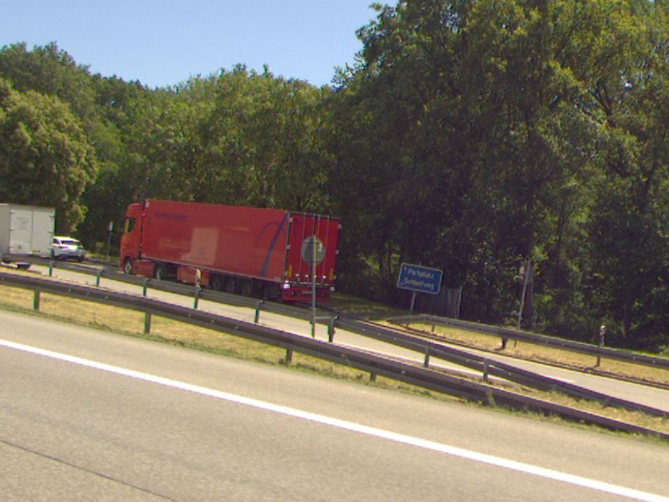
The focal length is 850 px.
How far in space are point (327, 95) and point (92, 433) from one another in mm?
40938

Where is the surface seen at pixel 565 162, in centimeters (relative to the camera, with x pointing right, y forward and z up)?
(992, 3589, 374)

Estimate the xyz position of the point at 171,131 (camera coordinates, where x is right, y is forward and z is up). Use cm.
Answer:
(-1017, 5984, 744)

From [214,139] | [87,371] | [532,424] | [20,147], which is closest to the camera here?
[532,424]

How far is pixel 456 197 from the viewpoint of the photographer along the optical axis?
46738 mm

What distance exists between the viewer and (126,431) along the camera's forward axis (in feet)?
26.2

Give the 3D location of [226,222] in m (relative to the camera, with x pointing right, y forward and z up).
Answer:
(-4.67, 40.65, 1.22)

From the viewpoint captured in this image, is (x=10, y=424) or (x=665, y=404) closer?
(x=10, y=424)

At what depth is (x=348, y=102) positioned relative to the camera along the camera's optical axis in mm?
48070

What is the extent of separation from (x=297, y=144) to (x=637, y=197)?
1969 cm

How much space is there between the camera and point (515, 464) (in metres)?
8.41

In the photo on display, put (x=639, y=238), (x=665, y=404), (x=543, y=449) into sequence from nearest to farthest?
(x=543, y=449) → (x=665, y=404) → (x=639, y=238)

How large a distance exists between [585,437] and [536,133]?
1102 inches

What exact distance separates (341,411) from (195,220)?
33204 mm

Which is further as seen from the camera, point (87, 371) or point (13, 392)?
point (87, 371)

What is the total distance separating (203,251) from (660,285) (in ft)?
69.9

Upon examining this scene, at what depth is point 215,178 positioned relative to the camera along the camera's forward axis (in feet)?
218

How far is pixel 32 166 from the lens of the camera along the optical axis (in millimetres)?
79185

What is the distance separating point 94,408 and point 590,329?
1333 inches

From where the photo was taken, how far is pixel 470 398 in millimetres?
13103

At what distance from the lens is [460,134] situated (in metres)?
40.2

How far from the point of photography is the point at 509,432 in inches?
406

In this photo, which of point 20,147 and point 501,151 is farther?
point 20,147
